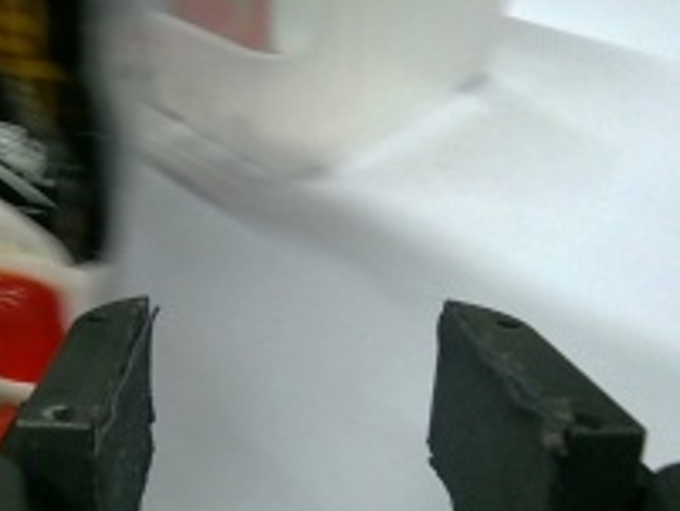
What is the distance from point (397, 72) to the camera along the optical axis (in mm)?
294

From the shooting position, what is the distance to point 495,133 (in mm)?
308

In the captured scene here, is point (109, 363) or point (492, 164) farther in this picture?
point (492, 164)

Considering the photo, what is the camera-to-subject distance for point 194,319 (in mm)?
228

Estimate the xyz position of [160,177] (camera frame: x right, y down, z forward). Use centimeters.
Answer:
(-7.2, -3.1, 28.9)

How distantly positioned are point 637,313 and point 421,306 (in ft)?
0.203

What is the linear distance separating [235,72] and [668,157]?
0.529 ft

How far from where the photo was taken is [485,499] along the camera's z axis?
0.291 feet

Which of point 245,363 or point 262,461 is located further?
point 245,363

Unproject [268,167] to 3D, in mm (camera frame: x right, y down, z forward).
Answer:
(-29, -34, 290)

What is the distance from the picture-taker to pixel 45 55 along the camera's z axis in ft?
0.430

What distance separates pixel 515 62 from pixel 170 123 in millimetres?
159

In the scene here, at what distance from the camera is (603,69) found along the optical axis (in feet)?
1.142

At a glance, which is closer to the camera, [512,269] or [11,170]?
[11,170]

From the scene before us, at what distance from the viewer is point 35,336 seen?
133mm

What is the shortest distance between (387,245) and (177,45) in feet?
0.368

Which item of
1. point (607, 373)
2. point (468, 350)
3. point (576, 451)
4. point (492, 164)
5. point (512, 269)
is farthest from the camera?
point (492, 164)

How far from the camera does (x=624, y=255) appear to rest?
250 mm

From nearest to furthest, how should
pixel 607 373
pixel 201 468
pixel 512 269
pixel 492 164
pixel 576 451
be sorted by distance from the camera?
1. pixel 576 451
2. pixel 201 468
3. pixel 607 373
4. pixel 512 269
5. pixel 492 164

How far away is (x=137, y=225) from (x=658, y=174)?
0.619 ft

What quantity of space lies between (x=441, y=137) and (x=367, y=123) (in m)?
0.031

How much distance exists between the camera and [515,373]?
3.32 inches

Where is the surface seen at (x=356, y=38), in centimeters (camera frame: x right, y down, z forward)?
(0.5, -7.5, 26.4)
